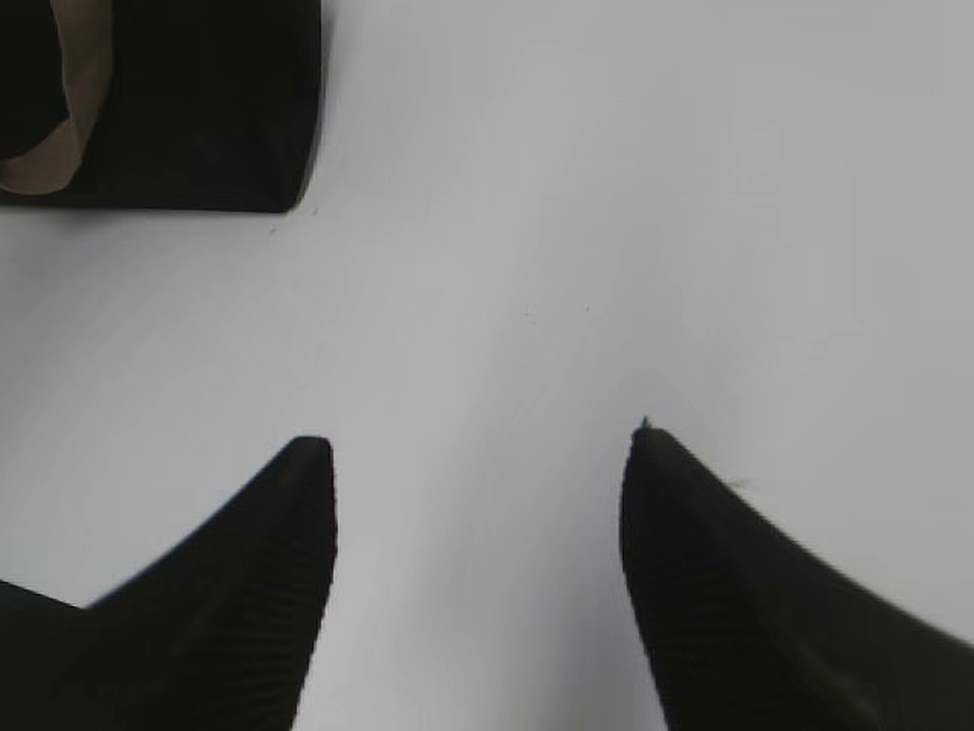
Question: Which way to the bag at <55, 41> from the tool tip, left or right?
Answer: left

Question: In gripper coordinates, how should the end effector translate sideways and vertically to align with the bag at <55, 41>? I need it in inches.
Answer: 7.5 to the left and 2.1 up

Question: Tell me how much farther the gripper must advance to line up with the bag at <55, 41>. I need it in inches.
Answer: 10.8

